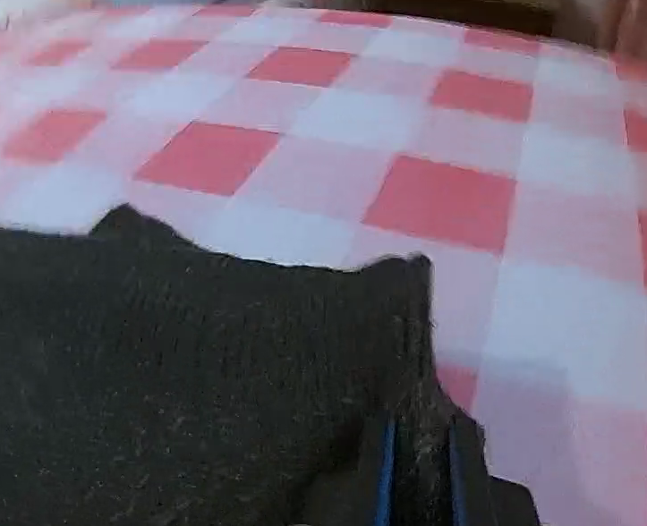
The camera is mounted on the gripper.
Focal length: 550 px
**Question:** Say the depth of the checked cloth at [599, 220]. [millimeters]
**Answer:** 209

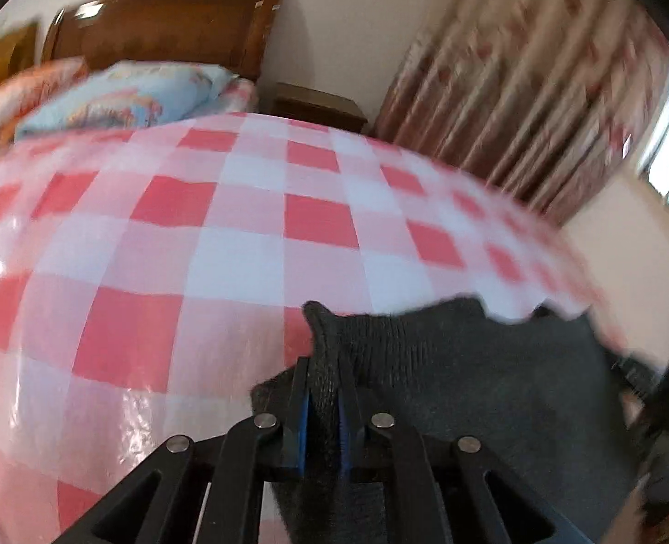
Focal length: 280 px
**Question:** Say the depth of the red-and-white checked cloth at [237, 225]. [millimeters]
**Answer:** 183

